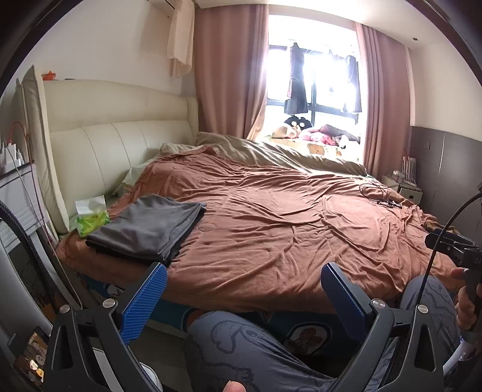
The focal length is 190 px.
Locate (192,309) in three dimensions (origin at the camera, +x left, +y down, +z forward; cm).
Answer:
(12.1, 24.8, 39.4)

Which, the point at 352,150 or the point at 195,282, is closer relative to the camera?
the point at 195,282

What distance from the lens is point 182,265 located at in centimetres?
41.0

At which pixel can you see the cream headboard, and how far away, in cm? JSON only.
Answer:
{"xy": [120, 151], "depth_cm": 77.7}

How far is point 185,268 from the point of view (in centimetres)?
40.4

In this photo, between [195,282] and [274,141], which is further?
[274,141]

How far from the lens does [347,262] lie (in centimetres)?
43.4

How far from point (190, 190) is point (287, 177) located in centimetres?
56.9

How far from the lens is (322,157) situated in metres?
1.420

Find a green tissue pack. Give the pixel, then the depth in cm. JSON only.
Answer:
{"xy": [90, 215], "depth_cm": 48.7}

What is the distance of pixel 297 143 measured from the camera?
1836 millimetres

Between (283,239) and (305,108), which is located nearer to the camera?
(283,239)

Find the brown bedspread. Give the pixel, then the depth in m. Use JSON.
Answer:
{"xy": [286, 223], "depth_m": 0.623}

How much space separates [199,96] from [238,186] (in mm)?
1255

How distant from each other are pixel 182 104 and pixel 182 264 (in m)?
1.581

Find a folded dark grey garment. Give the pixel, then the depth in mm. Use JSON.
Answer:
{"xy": [147, 229], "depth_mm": 443}

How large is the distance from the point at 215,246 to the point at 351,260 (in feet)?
1.255

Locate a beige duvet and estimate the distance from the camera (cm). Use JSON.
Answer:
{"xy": [271, 154], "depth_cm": 136.6}

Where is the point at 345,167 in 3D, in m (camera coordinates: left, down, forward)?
(-0.854, -0.343, 1.355)

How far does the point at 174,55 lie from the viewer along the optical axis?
100.3cm

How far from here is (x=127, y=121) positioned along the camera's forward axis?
848 millimetres

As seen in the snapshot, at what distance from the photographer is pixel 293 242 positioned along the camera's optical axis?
0.527 meters
